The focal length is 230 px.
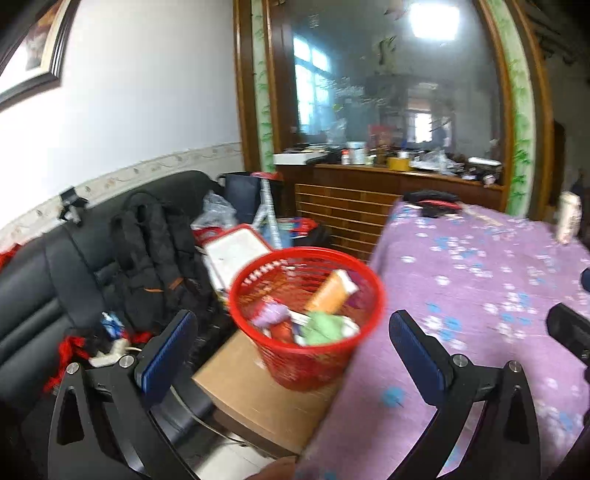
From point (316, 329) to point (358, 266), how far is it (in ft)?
0.381

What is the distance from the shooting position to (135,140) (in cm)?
91.1

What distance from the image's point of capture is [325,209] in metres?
1.181

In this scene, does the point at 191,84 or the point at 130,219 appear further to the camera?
the point at 191,84

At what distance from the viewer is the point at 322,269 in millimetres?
384

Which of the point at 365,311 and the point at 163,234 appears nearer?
the point at 365,311

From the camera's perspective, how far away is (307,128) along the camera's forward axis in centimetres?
124.9

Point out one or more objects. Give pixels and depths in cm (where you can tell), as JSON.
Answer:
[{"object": "green crumpled wad", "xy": [325, 327], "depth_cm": 29.3}, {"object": "red mesh basket", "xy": [308, 318]}, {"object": "orange carton", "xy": [334, 292], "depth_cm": 34.2}, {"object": "purple scrap", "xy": [271, 314], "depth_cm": 31.0}, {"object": "brown box", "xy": [258, 399], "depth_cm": 31.5}]

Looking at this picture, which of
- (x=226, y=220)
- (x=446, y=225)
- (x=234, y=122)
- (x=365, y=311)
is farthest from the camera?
(x=234, y=122)

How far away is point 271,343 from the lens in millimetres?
216

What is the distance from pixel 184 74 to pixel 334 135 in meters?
1.058

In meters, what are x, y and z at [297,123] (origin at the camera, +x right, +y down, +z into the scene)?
(0.020, -0.752, 1.251)

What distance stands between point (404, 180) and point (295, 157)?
54.7cm

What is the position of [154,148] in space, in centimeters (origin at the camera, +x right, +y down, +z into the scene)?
(-79.0, -55.0, 102.6)

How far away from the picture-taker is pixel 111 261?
69.5 centimetres

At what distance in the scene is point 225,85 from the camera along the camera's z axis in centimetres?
132.0

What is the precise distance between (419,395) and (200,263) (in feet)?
2.420

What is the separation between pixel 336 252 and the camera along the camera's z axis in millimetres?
365
